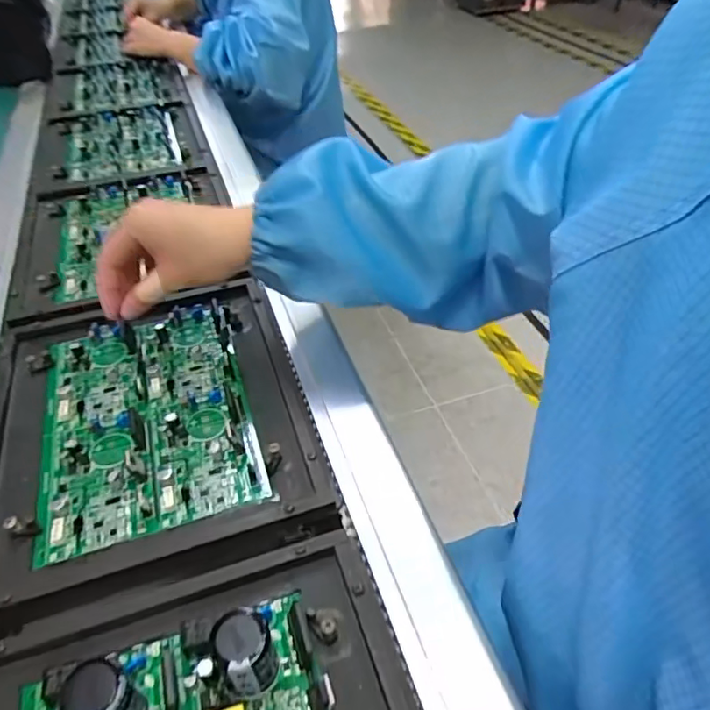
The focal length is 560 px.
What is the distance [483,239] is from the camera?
434 mm

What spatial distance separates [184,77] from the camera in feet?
3.42

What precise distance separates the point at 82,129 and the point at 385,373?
2.813ft

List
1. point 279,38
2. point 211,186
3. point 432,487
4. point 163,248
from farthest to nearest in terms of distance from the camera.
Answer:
point 432,487 → point 279,38 → point 211,186 → point 163,248

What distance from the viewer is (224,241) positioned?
419 millimetres

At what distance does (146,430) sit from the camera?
0.42 meters

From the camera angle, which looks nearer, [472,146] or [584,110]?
[584,110]

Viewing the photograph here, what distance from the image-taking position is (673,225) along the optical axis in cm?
23.3

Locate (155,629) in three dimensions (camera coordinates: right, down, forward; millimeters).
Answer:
(-114, 157, 317)

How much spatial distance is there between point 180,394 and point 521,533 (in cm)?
28.1

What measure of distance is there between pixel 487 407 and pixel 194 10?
117.2 cm

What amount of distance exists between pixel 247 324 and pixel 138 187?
0.966 ft

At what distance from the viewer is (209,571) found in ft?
1.10

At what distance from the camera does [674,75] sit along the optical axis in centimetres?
24.8

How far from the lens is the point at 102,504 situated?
1.241 ft

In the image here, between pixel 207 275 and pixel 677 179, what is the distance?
0.32 meters

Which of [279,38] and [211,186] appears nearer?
[211,186]

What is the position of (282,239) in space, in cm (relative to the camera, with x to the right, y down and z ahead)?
(-5.3, -8.5, 41.1)

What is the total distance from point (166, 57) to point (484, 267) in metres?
0.91

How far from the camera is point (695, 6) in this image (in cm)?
25.1

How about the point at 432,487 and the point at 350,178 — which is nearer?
the point at 350,178

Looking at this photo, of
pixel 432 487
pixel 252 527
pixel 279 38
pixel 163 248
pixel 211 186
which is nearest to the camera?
pixel 252 527

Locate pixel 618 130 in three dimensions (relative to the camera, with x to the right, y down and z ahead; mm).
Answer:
(132, -113, 279)
